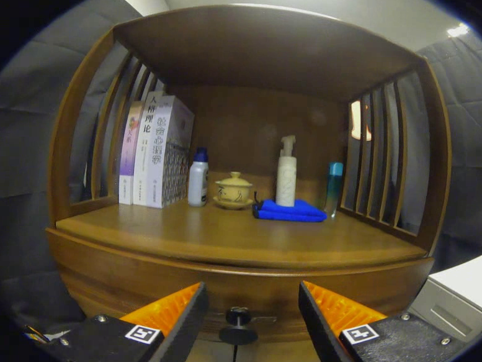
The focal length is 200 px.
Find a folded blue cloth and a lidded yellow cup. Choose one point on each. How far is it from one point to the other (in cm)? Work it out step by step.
Folded blue cloth: pixel (290, 210), depth ~ 38.2 cm
Lidded yellow cup: pixel (233, 191), depth ~ 41.1 cm
Difference in the image plane ~ 11.8 cm
Depth difference = 41.1 - 38.2 = 2.9 cm
Total distance = sqrt(difference in the image plane**2 + depth difference**2) = sqrt(11.8**2 + 2.9**2) = 12.2 cm
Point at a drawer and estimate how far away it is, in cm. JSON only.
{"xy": [247, 290], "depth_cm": 17.5}
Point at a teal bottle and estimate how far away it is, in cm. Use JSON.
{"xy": [334, 185], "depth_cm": 45.3}
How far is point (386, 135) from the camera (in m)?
0.325
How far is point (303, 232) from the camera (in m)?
0.306
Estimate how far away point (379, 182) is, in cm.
36.3
